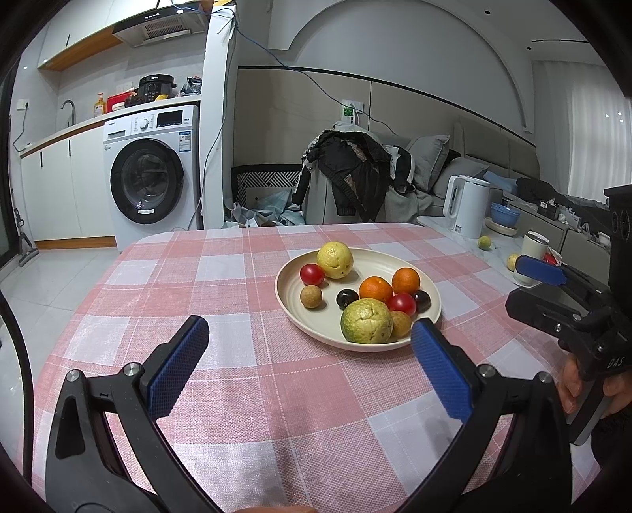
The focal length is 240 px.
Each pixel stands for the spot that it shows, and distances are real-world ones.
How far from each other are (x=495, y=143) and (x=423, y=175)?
1.535 m

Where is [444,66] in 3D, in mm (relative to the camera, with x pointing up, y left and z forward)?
(1731, -1294, 1569)

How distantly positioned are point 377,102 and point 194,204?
1.554 metres

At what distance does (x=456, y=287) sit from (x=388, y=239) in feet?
0.609

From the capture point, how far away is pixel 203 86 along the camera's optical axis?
0.968 m

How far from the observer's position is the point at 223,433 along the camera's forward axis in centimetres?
12.8

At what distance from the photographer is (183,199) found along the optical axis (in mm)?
1163

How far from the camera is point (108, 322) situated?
0.202m

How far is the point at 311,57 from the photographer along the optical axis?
1.429 metres

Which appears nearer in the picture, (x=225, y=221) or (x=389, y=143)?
(x=225, y=221)

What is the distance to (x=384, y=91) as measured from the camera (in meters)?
1.617

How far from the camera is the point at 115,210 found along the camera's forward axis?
42.34 inches

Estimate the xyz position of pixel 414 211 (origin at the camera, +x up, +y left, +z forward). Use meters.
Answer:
(0.192, -0.566, 1.206)

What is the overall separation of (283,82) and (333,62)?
1.424 ft

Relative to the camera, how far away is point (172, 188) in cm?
109.4

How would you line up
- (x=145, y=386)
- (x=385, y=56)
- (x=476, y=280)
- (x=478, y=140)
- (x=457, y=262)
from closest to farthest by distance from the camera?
(x=145, y=386), (x=476, y=280), (x=457, y=262), (x=385, y=56), (x=478, y=140)

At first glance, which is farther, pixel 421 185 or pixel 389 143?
pixel 389 143

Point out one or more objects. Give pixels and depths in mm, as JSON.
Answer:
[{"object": "pink checked tablecloth", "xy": [221, 284], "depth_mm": 302}]
